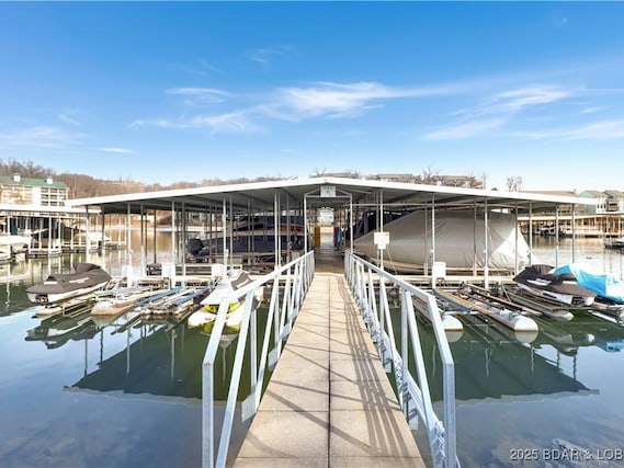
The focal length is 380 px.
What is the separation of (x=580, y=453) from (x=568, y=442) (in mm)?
223

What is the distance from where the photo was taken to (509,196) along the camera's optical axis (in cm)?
1211

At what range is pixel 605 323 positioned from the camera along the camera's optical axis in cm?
1066

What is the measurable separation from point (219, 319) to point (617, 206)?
277 feet

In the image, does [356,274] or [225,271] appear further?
[225,271]

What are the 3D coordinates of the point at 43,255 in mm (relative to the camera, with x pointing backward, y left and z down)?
(-30789, 21568, 1767)

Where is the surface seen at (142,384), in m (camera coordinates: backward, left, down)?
(-6.68, 2.97, 2.63)

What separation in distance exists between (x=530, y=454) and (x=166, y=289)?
12.0m

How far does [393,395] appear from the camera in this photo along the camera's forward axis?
3.64 m

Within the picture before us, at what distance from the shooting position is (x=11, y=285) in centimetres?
1735

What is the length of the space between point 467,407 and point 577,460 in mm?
1494

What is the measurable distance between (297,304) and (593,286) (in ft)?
31.6

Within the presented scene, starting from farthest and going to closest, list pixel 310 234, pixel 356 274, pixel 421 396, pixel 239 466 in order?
1. pixel 310 234
2. pixel 356 274
3. pixel 421 396
4. pixel 239 466

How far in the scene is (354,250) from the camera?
1773 centimetres

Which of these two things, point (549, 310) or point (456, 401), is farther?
point (549, 310)

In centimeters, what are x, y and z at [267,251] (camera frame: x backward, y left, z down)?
(-1873, 220, 87)

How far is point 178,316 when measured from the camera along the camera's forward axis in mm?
11252

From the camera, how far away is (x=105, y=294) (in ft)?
42.4

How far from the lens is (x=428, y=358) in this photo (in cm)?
759

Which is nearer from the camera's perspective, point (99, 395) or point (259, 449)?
point (259, 449)

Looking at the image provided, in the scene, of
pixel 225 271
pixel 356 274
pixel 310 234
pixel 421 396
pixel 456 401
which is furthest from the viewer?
pixel 310 234

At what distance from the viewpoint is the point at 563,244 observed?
4094 centimetres

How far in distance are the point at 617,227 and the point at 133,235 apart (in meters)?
79.3
